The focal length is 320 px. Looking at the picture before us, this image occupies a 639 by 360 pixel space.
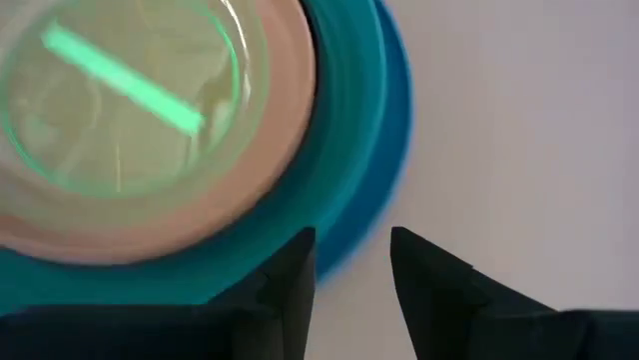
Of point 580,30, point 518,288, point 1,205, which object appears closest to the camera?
point 1,205

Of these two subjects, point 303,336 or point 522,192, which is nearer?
point 303,336

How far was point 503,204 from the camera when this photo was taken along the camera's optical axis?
19.8 cm

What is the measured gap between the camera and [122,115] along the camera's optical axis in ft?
0.514

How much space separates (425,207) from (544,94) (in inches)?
4.66

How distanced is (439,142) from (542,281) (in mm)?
102

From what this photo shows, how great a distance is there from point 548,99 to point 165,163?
0.241 metres

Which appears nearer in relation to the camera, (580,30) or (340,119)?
(340,119)

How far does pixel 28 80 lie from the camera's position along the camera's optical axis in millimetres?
158

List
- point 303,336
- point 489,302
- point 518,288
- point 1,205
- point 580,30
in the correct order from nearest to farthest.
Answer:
point 489,302 < point 303,336 < point 1,205 < point 518,288 < point 580,30

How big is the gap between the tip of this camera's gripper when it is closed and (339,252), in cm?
5.6

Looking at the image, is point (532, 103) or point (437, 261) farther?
point (532, 103)

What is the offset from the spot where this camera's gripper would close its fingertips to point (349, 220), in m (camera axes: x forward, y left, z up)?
(0.055, -0.004, 0.000)

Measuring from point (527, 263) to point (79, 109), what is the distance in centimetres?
25.8

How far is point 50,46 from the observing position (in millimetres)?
162

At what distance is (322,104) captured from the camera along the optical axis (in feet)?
0.549

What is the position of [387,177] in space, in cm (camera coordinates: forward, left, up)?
(17.7, -3.6, 0.3)

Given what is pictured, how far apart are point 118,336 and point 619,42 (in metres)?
0.329

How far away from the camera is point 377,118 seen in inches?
6.36

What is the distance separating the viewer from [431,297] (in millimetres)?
75

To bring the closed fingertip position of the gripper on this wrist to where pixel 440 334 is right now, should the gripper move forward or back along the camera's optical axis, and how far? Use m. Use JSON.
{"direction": "back", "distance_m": 0.039}

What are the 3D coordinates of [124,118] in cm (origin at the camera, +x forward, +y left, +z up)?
(15.6, 9.7, 3.2)

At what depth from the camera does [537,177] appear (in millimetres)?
204

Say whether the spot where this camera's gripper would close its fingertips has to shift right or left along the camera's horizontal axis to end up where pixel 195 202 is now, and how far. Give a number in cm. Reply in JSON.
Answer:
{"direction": "left", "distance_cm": 6.8}

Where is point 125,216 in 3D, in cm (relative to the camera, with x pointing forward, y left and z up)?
(14.5, 8.9, -1.5)

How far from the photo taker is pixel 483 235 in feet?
0.632

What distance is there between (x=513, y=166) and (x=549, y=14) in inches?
4.80
